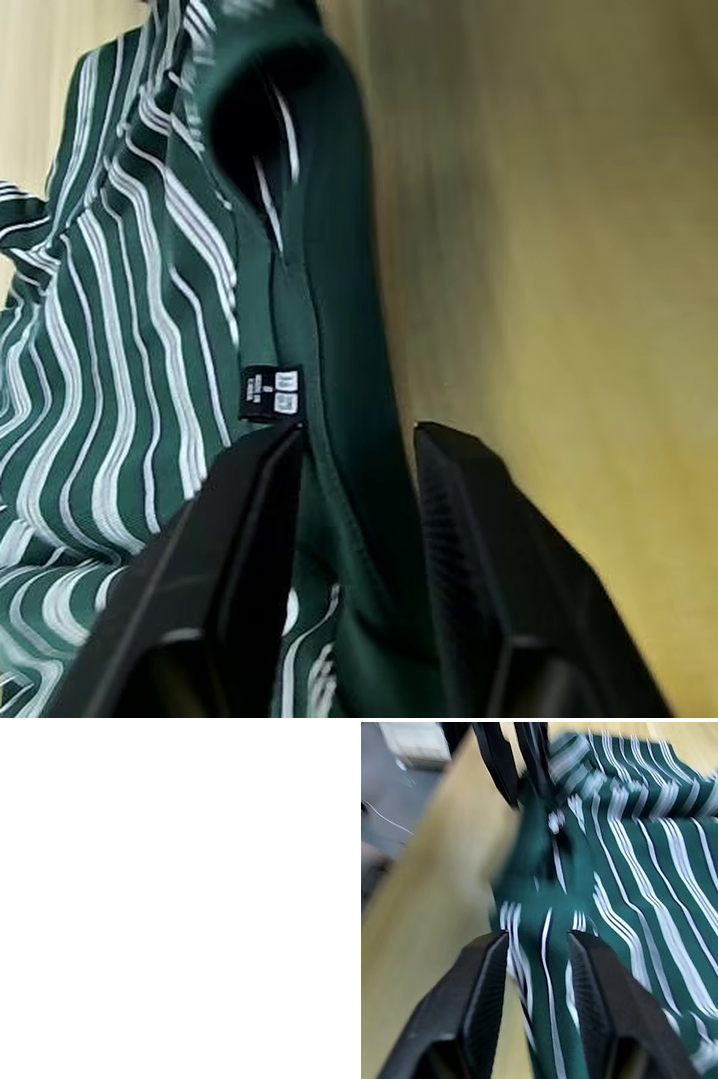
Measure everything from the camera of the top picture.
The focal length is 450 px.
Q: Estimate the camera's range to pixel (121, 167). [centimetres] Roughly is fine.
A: Pixel (121, 167) appears at a camera distance of 22 cm.
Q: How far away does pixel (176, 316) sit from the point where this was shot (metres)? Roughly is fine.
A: The depth of pixel (176, 316) is 0.18 m.
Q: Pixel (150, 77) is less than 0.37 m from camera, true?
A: yep
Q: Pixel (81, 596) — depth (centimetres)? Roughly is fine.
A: Pixel (81, 596) sits 16 cm from the camera.
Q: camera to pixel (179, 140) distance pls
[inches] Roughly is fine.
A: Pixel (179, 140) appears at a camera distance of 8 in.
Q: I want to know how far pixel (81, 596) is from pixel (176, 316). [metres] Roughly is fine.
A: In the real scene, pixel (81, 596) and pixel (176, 316) are separated by 0.11 m, point to point.
